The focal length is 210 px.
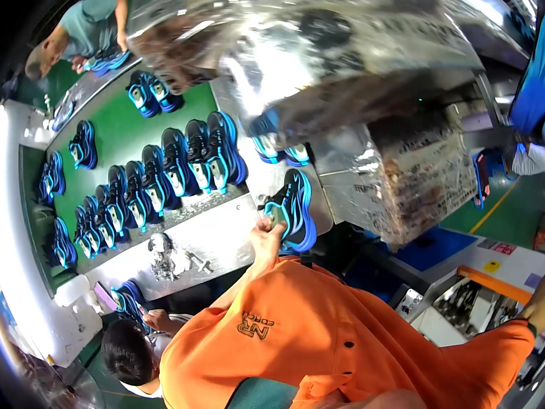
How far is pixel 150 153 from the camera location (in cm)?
68.1

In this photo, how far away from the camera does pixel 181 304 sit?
2.863ft

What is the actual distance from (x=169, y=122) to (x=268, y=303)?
782mm

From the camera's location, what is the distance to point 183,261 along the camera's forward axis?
0.727 metres

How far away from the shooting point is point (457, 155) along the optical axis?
33.2 centimetres

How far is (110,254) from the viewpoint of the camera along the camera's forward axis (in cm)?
75.5

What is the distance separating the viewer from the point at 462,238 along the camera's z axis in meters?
0.970

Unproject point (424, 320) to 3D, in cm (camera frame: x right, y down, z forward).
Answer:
(82.1, 64.3, 79.2)

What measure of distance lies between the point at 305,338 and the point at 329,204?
1.943ft

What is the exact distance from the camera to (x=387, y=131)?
316 millimetres

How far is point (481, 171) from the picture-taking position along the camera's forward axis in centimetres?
103.0

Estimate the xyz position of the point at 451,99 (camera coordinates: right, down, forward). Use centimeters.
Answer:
(42.4, -26.3, 31.6)

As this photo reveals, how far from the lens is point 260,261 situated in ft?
1.525

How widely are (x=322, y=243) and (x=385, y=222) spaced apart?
1.249m

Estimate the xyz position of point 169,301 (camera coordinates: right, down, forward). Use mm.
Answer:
(-515, 463, 854)
